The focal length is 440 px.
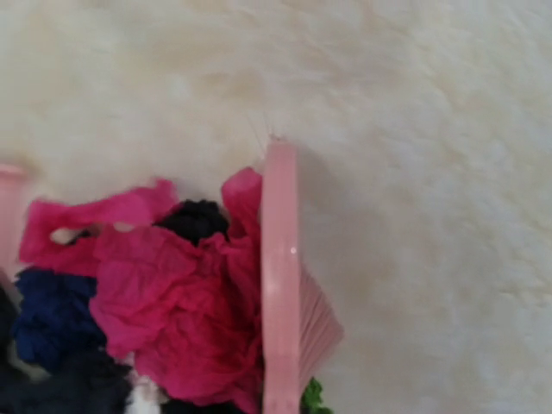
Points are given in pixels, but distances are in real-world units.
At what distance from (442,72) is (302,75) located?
0.108 metres

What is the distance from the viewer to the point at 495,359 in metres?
0.260

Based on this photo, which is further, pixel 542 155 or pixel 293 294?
pixel 542 155

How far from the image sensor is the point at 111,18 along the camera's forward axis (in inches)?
8.51

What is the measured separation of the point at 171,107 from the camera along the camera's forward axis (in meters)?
0.219

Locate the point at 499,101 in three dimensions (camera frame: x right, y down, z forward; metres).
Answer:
(0.169, -0.078, 0.299)

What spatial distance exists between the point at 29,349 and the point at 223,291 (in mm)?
86

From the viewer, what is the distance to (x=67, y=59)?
0.206 meters

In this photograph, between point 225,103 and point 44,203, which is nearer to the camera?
point 44,203

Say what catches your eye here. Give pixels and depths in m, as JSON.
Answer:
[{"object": "crumpled magenta scrap", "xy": [172, 293], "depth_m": 0.161}]

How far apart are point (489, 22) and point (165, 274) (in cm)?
31.2

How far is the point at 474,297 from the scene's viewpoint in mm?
261

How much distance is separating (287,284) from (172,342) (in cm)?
7.4

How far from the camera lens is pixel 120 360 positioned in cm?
17.4

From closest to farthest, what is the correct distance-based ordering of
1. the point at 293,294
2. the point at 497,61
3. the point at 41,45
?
the point at 293,294, the point at 41,45, the point at 497,61

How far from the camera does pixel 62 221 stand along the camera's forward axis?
0.562 ft

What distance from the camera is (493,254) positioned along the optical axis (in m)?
0.272

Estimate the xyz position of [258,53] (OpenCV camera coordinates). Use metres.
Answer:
(-0.008, -0.087, 0.241)
